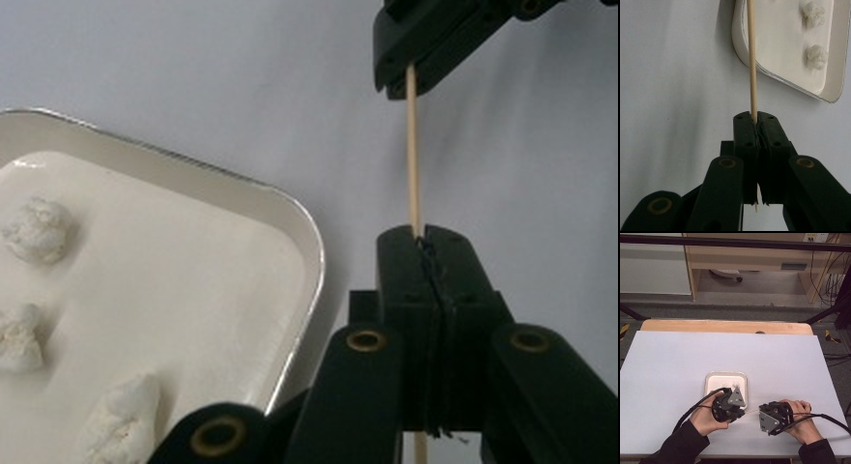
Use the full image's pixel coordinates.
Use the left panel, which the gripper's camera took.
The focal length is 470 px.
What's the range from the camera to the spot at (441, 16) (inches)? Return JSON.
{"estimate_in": 5.0}
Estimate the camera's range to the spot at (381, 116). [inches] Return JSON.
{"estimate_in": 7.4}
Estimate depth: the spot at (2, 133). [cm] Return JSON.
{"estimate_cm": 19.3}
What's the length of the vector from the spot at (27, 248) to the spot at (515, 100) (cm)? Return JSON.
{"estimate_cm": 18.5}
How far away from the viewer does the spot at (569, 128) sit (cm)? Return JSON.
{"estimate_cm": 17.1}
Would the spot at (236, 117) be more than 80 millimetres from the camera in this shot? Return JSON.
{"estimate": true}
